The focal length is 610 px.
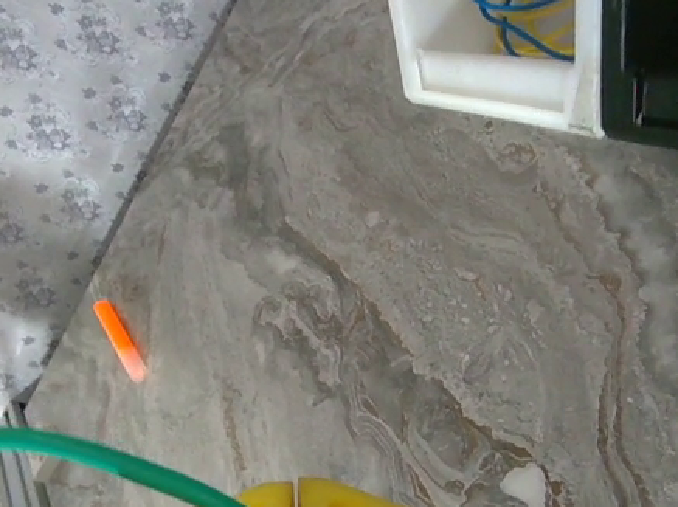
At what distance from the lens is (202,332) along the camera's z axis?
45.7cm

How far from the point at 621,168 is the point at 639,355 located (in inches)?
3.34

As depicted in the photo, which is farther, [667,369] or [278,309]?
[278,309]

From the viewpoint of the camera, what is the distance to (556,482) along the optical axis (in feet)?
0.79

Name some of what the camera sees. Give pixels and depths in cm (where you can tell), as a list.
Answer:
- green cable (28, 442)
- white bin (494, 73): 28.8 cm

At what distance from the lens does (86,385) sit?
1.855ft

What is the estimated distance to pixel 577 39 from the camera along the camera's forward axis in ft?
0.80

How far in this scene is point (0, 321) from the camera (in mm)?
666

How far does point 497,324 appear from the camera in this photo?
0.941 feet

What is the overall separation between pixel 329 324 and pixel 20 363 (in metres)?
0.51

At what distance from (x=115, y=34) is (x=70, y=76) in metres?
0.07

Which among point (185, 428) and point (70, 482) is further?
point (70, 482)

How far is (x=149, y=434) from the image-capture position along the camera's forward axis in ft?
1.50

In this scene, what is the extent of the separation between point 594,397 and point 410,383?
0.300ft

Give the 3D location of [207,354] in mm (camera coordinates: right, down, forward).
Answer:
(-99, 75, 443)

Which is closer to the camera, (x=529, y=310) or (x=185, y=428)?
(x=529, y=310)

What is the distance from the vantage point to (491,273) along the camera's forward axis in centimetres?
30.0

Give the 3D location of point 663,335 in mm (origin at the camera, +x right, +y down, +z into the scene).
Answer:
(122, 31, 237)
